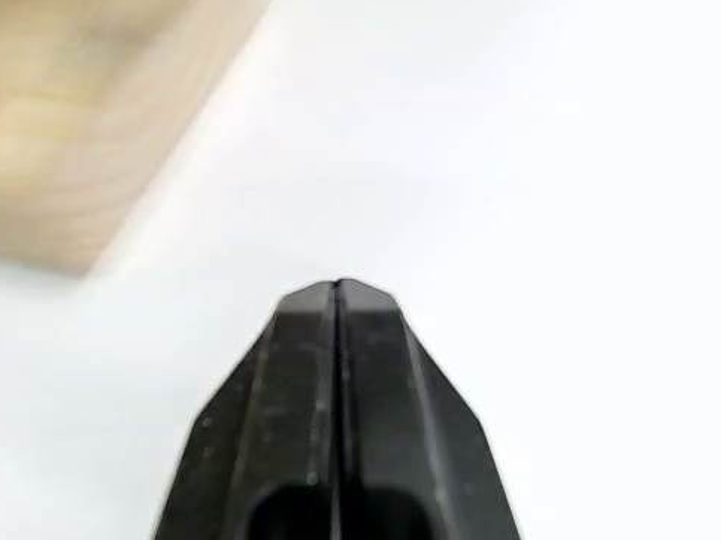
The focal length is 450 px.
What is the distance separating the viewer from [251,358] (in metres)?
0.069

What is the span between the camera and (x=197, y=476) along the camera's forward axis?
0.056m

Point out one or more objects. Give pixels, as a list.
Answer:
- seat board (61, 137)

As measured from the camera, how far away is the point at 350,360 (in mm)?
66

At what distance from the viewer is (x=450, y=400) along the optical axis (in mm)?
65
